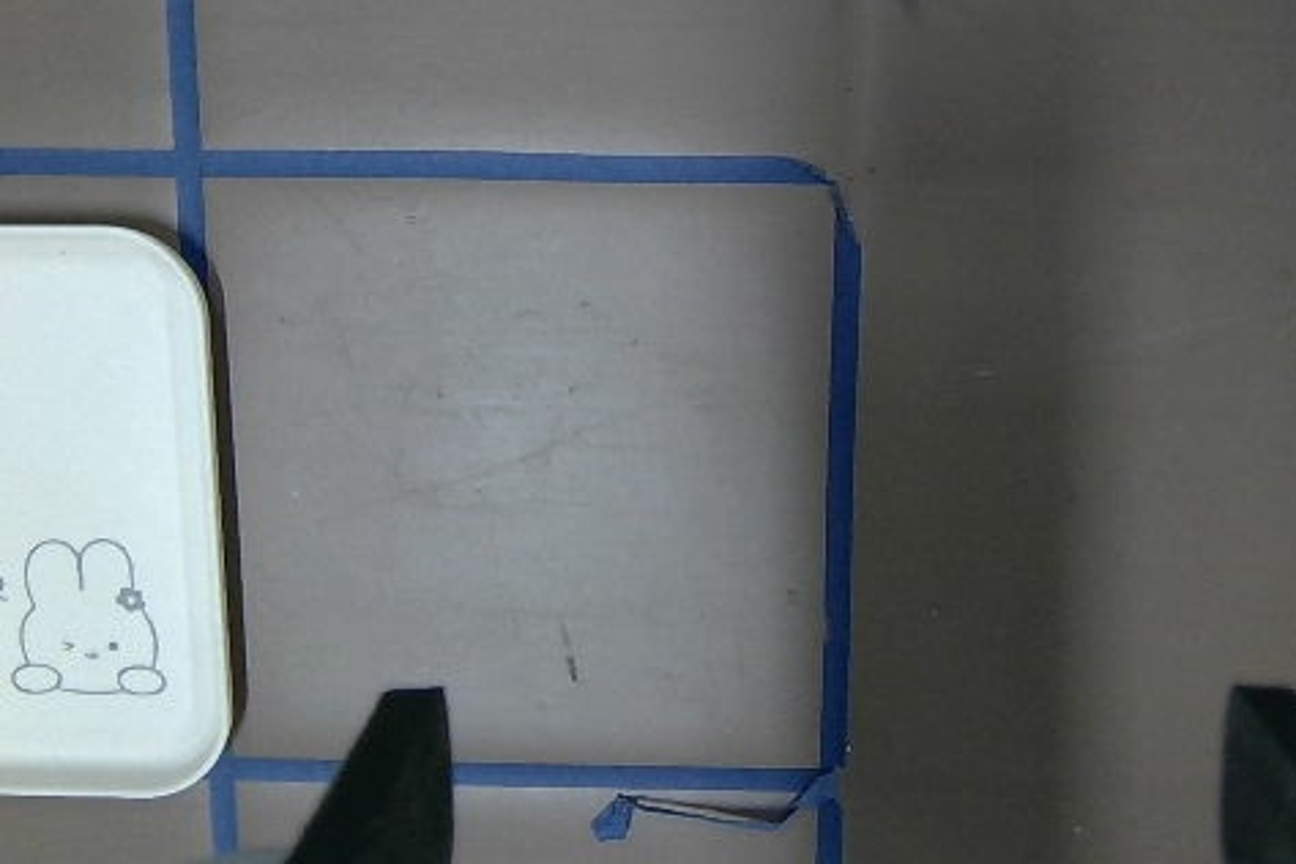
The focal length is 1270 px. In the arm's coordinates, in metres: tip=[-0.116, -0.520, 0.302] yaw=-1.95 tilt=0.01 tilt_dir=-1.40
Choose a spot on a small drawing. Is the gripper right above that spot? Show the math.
Small drawing: at (91, 641)
Where the gripper would land: (784, 321)
Offset right in the image ~ -0.270 m
Offset up in the image ~ -0.120 m
Image right, in the arm's axes = (cos(yaw), sin(yaw)) = (cos(-1.95), sin(-1.95)) = (-0.370, -0.929)
Image up, in the arm's axes = (-sin(yaw), cos(yaw)) = (0.929, -0.370)
Move = offset right * image right + offset up * image up = -0.270 * (-0.370, -0.929) + (-0.120) * (0.929, -0.370) = (-0.012, 0.295) m
Target = tip + move = (-0.116, -0.520) + (-0.012, 0.295) = (-0.128, -0.225) m
Distance to move = sqrt((-0.012)**2 + 0.295**2) = 0.295 m
Lined up (within 0.02 m)? 0.295 >= 0.02, so no
